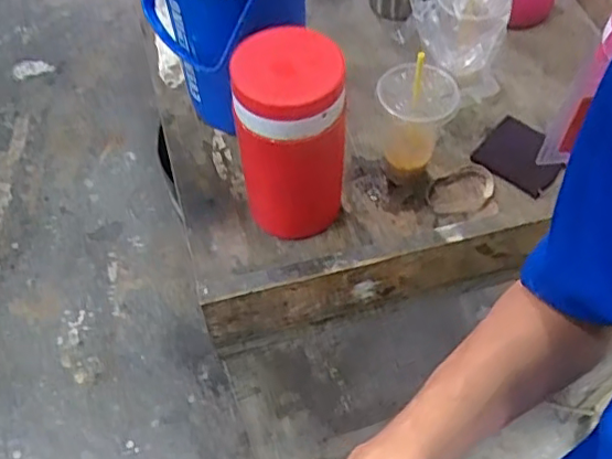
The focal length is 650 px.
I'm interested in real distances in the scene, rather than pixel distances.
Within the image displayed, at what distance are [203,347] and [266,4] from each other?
3.485ft

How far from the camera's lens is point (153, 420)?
1.556 m

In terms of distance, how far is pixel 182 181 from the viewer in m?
0.833

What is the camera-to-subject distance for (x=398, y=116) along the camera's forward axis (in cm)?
77.4

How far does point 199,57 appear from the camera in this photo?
782mm

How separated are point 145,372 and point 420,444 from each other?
136.0 cm

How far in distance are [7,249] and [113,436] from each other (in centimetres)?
61.8

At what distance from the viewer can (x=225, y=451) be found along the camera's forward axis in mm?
1492

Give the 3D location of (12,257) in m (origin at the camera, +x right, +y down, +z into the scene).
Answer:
(-0.795, 0.076, 1.772)

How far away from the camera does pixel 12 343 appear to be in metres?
1.632

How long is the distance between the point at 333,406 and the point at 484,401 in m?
1.254

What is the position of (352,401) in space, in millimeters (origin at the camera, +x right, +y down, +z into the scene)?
(114, 424, 1616)

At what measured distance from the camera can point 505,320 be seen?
1.447ft

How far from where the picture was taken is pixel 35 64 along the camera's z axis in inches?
85.14

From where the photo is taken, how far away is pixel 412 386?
1.672m

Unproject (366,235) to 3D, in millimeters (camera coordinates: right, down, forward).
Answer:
(75, 8, 807)

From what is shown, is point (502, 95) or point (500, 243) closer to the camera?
point (500, 243)

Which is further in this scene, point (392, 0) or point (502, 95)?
point (392, 0)

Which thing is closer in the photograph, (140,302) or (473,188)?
(473,188)

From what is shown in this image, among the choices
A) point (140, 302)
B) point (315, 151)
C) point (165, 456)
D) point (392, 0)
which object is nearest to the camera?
point (315, 151)

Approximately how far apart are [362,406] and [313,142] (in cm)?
101.8

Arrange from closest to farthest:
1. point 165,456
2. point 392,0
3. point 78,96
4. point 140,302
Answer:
1. point 392,0
2. point 165,456
3. point 140,302
4. point 78,96

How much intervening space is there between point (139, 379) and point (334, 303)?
100.7 centimetres
